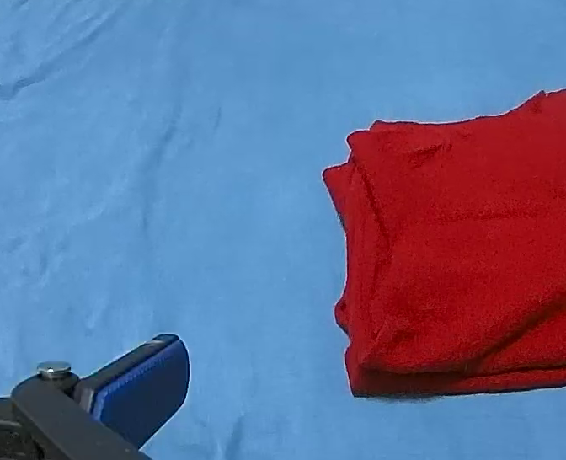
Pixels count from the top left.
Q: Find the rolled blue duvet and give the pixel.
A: Rolled blue duvet not visible
Q: Estimate the camera's range to the spot at pixel (327, 130). (Unit: centimeters) Leave out the unit.
A: 56.0
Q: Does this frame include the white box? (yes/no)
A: No
Q: How far does the camera sit from the blue bed sheet at pixel (142, 85) (centimeters)? Leave out the unit.
A: 65.1
Q: What's the distance to the spot at pixel (497, 133) from the camera position (centimeters)? Leave out the unit.
A: 48.3
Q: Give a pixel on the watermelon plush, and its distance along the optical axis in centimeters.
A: Not in the image
